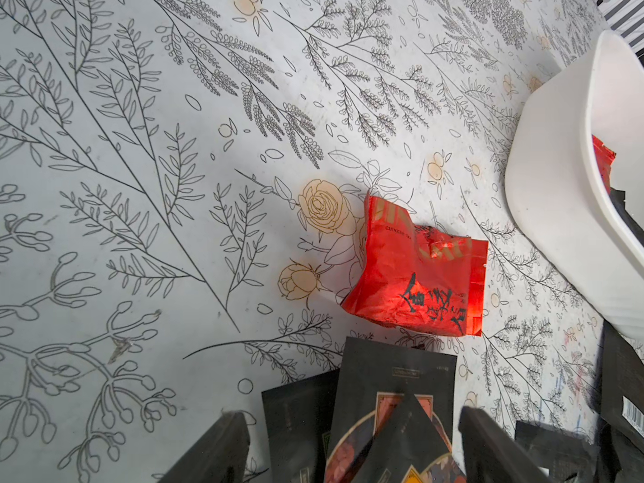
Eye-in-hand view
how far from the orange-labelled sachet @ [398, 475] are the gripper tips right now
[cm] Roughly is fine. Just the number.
6
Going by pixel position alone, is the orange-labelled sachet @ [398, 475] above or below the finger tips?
below
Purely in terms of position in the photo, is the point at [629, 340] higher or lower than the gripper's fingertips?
higher
